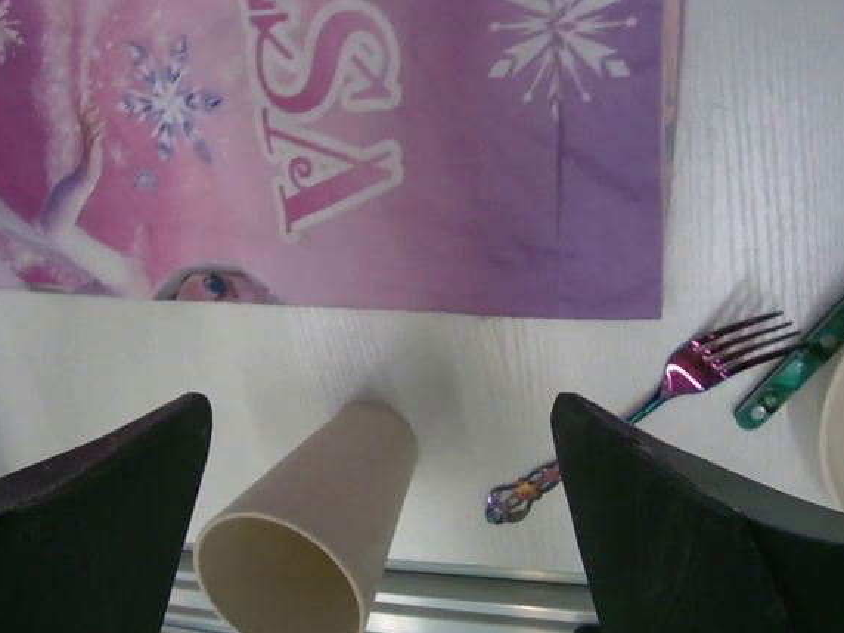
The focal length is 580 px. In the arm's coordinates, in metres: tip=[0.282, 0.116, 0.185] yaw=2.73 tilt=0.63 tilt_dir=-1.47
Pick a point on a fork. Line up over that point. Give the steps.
Fork: pixel (713, 357)
Going straight down, the gripper lands at: (490, 262)
Error right in the picture ~ 0.111 m
Error up in the picture ~ -0.038 m
Picture right, in the arm's axes = (cos(yaw), sin(yaw)) = (cos(2.73), sin(2.73)) = (-0.916, 0.400)
Picture up, in the arm's axes = (-sin(yaw), cos(yaw)) = (-0.400, -0.916)
Move = error right * picture right + error up * picture up = 0.111 * (-0.916, 0.400) + (-0.038) * (-0.400, -0.916) = (-0.086, 0.079) m
Target = tip + move = (0.282, 0.116) + (-0.086, 0.079) = (0.196, 0.195) m
Length of the move = sqrt((-0.086)**2 + 0.079**2) = 0.117 m
Lined up before the move (within 0.02 m)? 0.117 >= 0.02, so no
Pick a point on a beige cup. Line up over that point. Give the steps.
Beige cup: pixel (291, 559)
Going straight down, the gripper lands at: (490, 262)
Error right in the picture ~ -0.083 m
Error up in the picture ~ -0.153 m
Picture right, in the arm's axes = (cos(yaw), sin(yaw)) = (cos(2.73), sin(2.73)) = (-0.916, 0.400)
Picture up, in the arm's axes = (-sin(yaw), cos(yaw)) = (-0.400, -0.916)
Move = error right * picture right + error up * picture up = -0.083 * (-0.916, 0.400) + (-0.153) * (-0.400, -0.916) = (0.137, 0.107) m
Target = tip + move = (0.282, 0.116) + (0.137, 0.107) = (0.419, 0.223) m
Length of the move = sqrt(0.137**2 + 0.107**2) = 0.174 m
Lined up before the move (within 0.02 m)? 0.174 >= 0.02, so no
